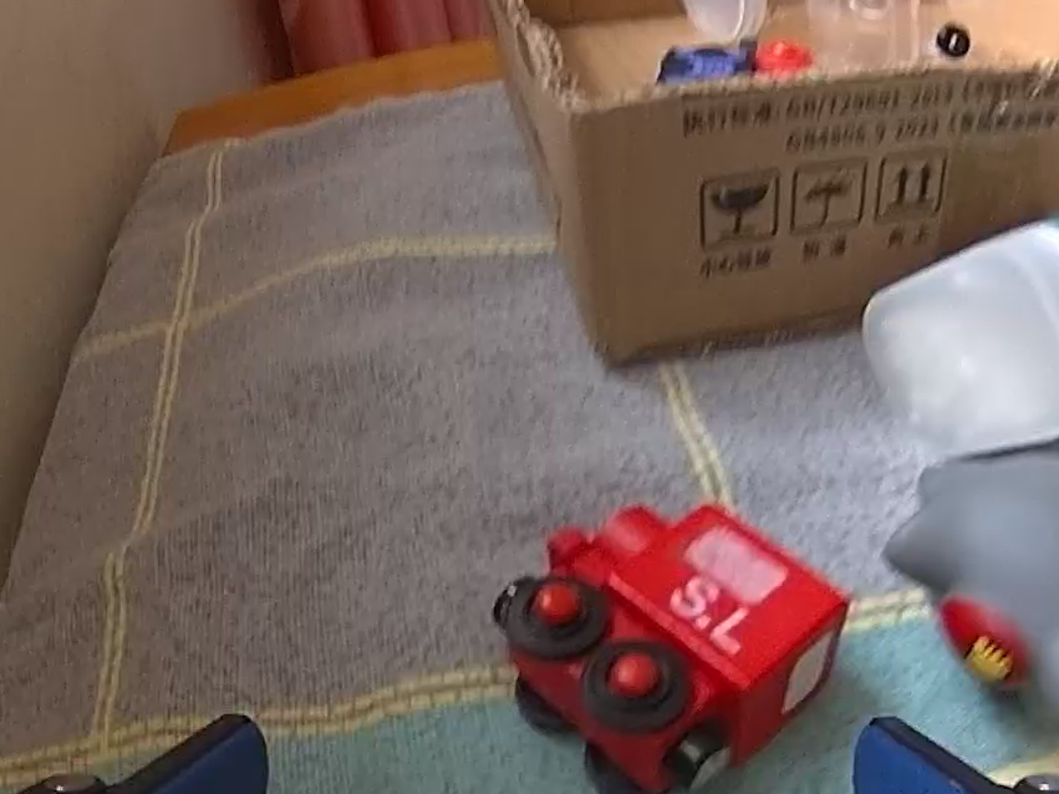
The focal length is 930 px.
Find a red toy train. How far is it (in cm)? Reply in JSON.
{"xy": [671, 645], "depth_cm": 15.9}
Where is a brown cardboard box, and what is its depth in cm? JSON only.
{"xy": [733, 207], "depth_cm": 21.3}
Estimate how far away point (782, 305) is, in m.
0.239
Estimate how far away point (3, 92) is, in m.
0.263
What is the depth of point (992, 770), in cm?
16.0
